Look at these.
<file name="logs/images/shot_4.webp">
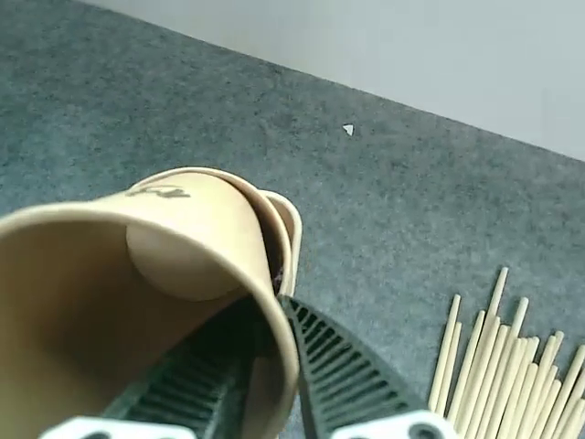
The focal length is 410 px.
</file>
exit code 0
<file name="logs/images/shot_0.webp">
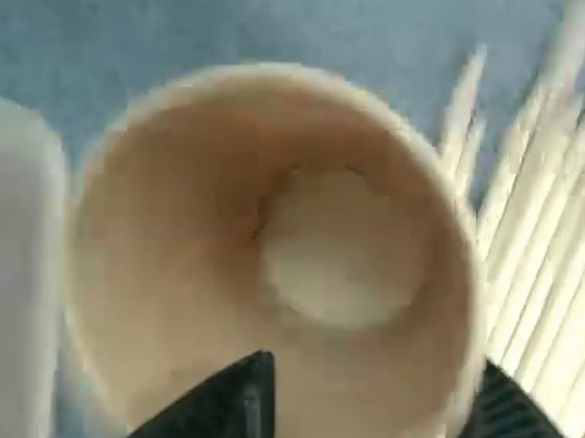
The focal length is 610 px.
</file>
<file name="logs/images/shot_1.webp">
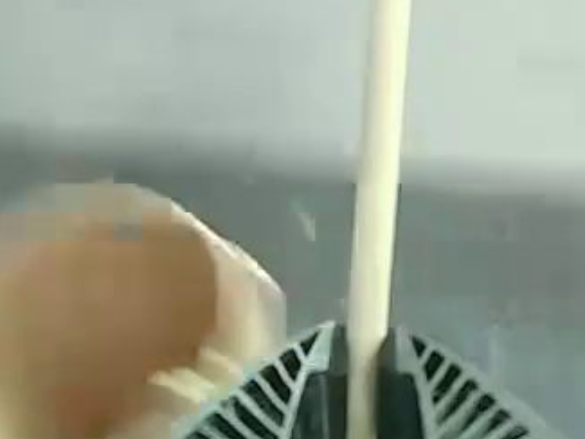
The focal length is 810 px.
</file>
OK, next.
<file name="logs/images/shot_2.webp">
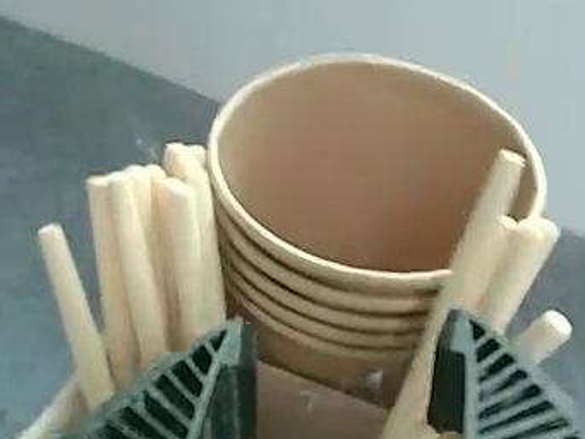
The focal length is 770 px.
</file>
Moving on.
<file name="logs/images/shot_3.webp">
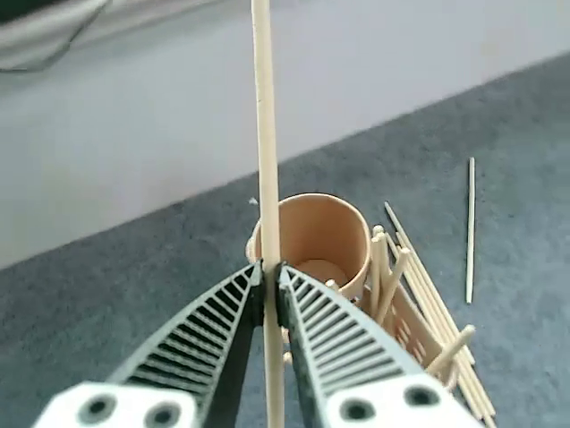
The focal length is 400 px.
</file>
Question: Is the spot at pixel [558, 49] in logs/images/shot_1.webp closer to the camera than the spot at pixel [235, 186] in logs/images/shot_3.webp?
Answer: Yes

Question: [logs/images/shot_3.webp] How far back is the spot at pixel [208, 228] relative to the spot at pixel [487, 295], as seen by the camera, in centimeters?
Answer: ~11.4 centimeters

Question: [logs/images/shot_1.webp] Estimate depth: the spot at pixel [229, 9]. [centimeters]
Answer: ~47.7 centimeters

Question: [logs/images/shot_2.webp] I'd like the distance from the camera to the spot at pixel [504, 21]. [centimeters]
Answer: ~44.4 centimeters

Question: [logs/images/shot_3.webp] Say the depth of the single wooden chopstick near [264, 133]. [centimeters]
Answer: ~14.2 centimeters

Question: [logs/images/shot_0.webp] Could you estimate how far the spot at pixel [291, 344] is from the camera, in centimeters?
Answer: ~17.5 centimeters

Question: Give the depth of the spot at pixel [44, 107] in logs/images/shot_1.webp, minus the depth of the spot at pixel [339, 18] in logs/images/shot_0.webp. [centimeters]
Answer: 36.1 centimeters

